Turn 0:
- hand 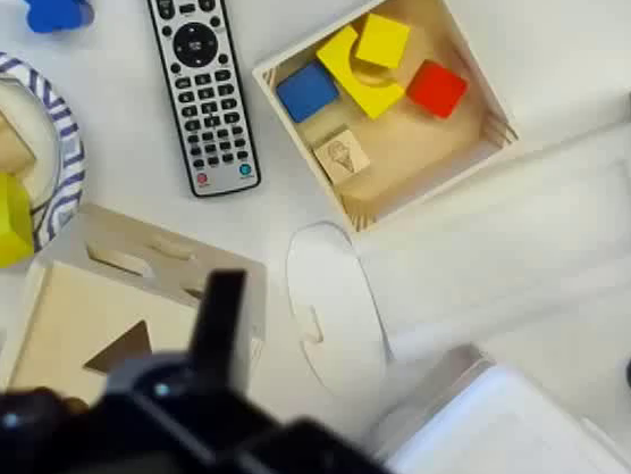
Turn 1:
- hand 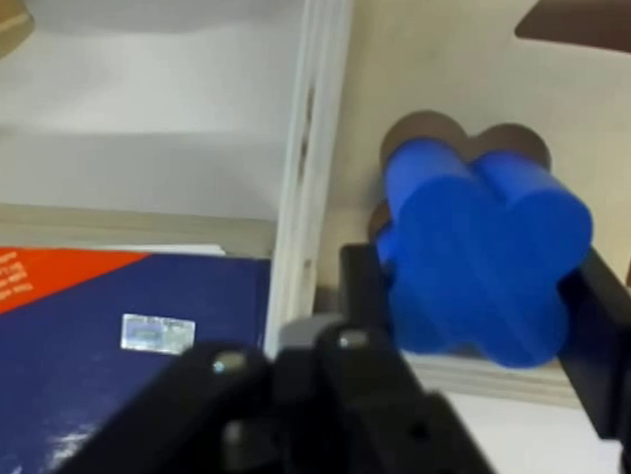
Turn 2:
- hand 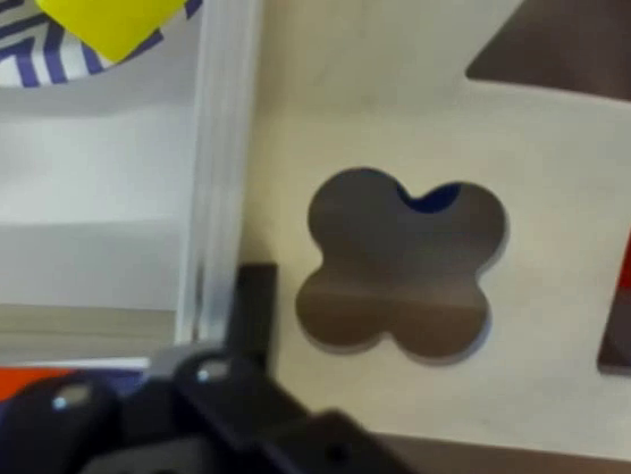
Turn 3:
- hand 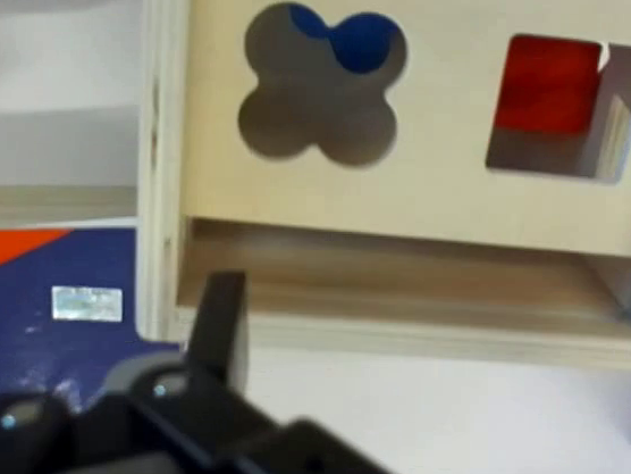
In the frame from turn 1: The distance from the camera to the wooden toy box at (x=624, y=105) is 18.5 cm.
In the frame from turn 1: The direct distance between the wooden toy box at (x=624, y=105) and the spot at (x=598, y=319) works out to 6.3 cm.
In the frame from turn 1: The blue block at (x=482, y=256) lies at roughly 15.2 cm from the camera.
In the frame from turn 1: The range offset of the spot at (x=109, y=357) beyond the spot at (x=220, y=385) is 18.7 cm.
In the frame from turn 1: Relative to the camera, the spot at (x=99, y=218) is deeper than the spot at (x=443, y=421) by 21.8 cm.
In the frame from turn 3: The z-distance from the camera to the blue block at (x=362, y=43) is 20.2 cm.
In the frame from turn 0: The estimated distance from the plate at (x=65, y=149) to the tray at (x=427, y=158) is 25.5 cm.
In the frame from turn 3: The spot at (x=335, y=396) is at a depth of 38.2 cm.
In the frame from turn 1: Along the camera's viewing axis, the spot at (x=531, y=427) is 35.1 cm out.
